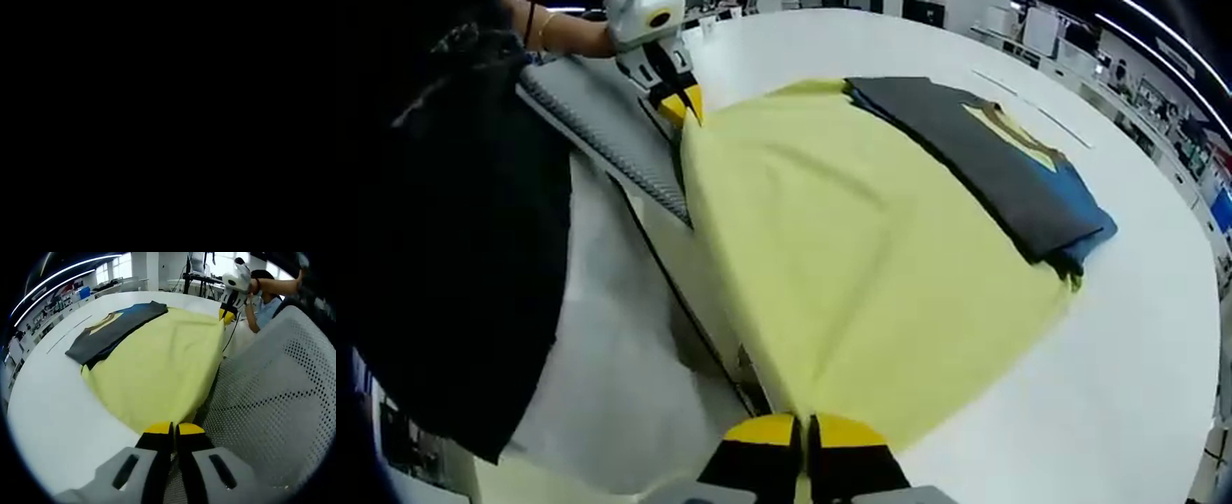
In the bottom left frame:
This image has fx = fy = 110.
Prompt: From this vantage point, how far off is the spot at 144,367? (in centimetres)
Response: 17 centimeters

Prompt: Which would the camera see as farther away: the yellow garment located at 157,362 or the spot at 158,437?
Response: The yellow garment located at 157,362

Prompt: What distance is the spot at 252,327 from the camera at? (in centimetres)
Response: 57 centimeters

